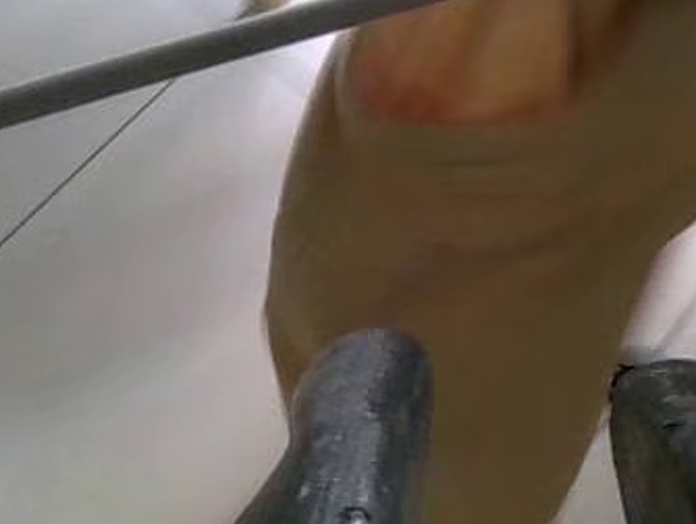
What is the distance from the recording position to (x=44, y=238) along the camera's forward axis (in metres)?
0.832

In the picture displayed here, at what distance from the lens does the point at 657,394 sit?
84mm

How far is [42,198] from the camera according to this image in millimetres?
845

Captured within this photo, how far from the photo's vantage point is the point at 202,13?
89.0 centimetres

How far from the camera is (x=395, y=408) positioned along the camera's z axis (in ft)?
0.259

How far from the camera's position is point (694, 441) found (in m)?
0.071

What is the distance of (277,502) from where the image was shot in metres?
0.068

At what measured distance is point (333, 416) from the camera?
7.6 cm

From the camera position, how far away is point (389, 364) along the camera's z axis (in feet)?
0.288

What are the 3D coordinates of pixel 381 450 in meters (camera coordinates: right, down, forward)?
(0.003, 0.016, 0.071)
